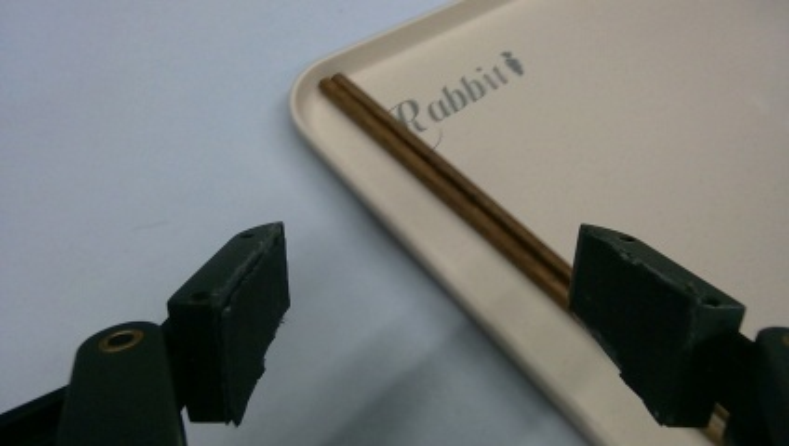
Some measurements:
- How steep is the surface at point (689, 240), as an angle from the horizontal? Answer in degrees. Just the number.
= 1
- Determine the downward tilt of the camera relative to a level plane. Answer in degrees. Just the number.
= 58
